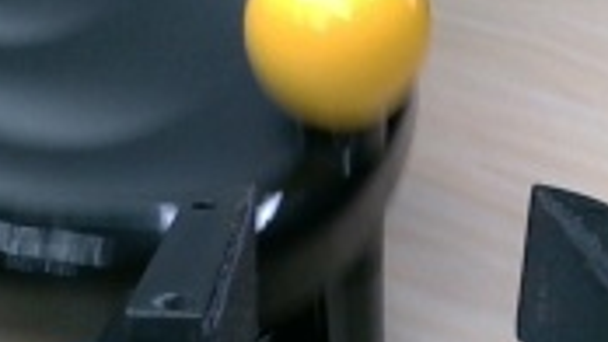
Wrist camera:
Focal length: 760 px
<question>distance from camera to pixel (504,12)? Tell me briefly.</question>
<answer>15.4 in or so.</answer>
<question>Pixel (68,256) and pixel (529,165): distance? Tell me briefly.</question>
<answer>It's about 8.6 in.</answer>
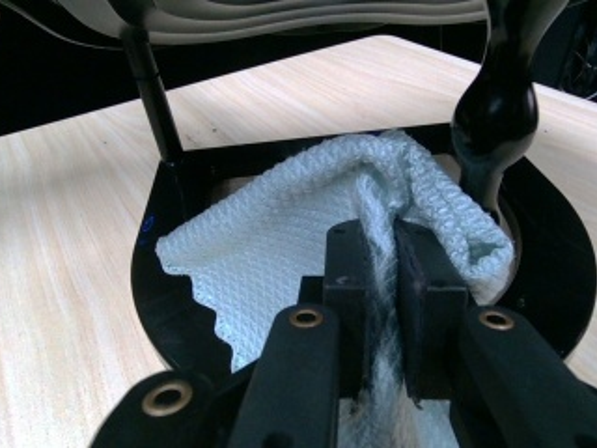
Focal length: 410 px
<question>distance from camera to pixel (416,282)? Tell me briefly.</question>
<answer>2.9 in or so.</answer>
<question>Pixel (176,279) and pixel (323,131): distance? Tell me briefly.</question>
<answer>It's about 7.8 in.</answer>
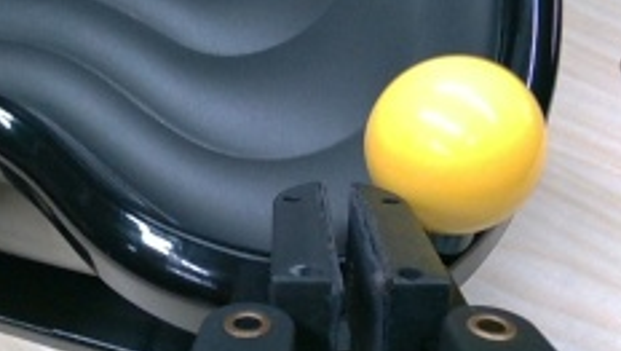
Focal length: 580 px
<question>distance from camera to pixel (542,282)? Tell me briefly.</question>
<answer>9.3 in or so.</answer>
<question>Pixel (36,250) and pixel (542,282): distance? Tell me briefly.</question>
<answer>It's about 8.4 in.</answer>
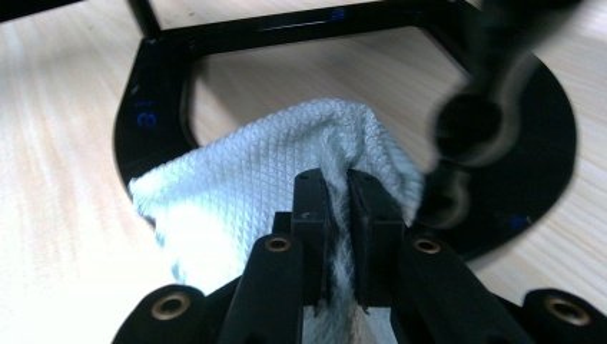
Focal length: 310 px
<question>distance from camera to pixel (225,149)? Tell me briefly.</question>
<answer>4.9 in or so.</answer>
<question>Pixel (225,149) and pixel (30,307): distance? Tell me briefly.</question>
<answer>It's about 4.1 in.</answer>
